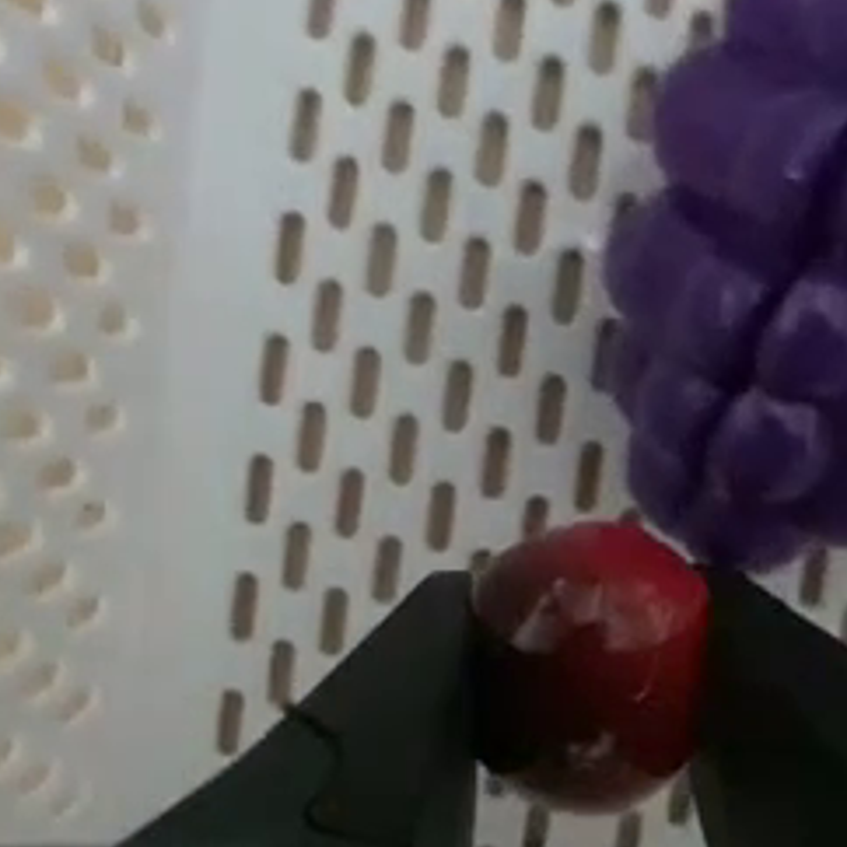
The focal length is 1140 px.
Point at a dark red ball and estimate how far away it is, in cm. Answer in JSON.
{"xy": [589, 659], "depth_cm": 8.9}
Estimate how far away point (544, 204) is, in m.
0.13
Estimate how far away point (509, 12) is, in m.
0.13
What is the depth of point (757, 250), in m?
0.10
